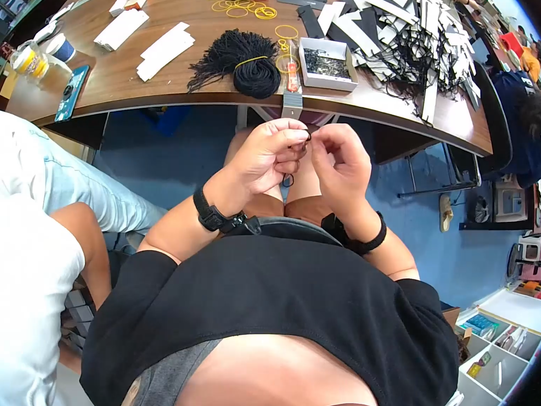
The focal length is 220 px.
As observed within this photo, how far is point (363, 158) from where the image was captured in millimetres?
233

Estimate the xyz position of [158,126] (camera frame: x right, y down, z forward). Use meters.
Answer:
(-0.590, -0.407, 0.998)

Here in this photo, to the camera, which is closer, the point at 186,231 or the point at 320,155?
the point at 320,155

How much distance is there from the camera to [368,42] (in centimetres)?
31.8

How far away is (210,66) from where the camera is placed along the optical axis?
1.096 ft

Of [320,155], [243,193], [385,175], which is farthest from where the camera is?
[385,175]

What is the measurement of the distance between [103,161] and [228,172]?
127.8 centimetres

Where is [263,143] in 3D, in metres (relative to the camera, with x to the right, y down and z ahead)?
(-0.008, -0.068, 0.244)

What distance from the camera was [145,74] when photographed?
321mm

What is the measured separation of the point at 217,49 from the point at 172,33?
14.4cm

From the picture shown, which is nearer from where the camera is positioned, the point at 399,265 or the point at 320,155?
the point at 320,155

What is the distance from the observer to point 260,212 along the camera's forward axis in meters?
0.51

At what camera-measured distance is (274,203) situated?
0.54m

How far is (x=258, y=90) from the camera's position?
1.032 feet

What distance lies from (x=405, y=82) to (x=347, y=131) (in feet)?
1.03

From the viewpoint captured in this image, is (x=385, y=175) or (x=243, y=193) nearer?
(x=243, y=193)

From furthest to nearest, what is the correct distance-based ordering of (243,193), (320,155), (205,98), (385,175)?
(385,175)
(205,98)
(243,193)
(320,155)

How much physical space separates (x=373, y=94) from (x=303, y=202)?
282 millimetres

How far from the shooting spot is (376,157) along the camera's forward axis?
44.75 inches

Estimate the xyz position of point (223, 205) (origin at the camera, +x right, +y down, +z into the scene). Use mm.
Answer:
(-63, 3, 286)

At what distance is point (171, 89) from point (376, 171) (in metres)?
1.17

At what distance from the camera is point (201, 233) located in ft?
0.99

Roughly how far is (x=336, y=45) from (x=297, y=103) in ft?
0.56
